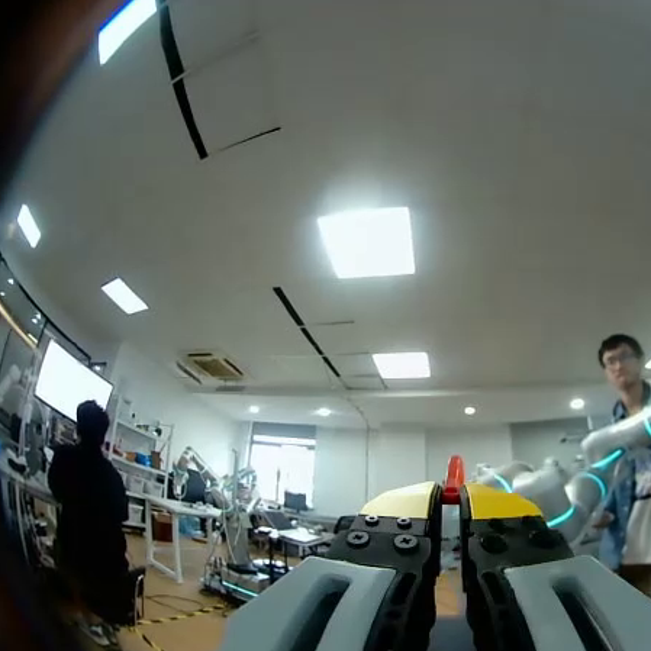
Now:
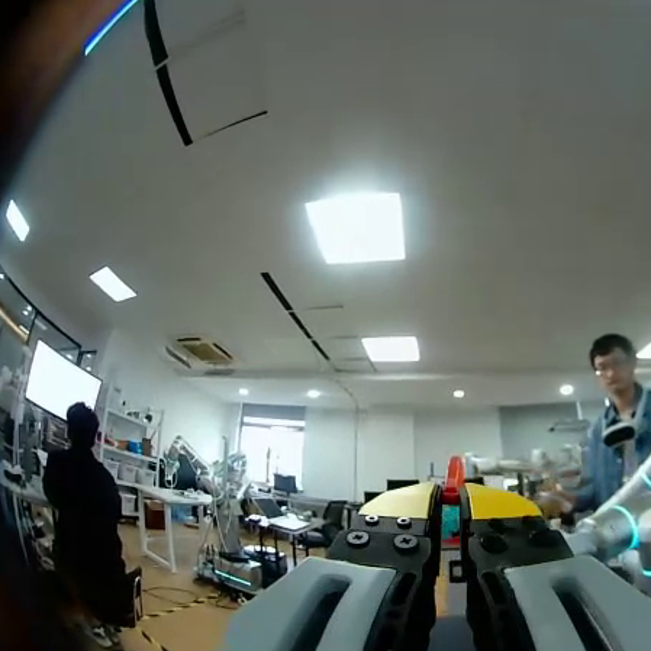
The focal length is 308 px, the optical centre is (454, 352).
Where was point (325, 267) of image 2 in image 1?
[335, 282]
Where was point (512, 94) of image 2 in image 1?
[512, 109]
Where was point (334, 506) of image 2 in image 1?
[344, 522]
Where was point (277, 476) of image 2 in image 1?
[287, 494]
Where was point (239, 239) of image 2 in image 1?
[252, 254]
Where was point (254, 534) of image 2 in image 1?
[263, 549]
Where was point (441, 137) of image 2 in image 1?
[446, 151]
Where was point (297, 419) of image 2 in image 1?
[308, 438]
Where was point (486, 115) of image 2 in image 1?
[488, 129]
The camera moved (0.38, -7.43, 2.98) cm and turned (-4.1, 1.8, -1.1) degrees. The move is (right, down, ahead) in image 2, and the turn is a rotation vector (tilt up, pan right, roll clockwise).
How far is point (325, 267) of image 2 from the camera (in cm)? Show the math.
Same point in image 1: (335, 282)
Lens distortion: too large to triangulate
Estimated depth ≈ 209.6 cm
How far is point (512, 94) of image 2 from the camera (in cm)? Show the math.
Same point in image 1: (512, 109)
Lens distortion: too large to triangulate
Estimated depth ≈ 101.7 cm
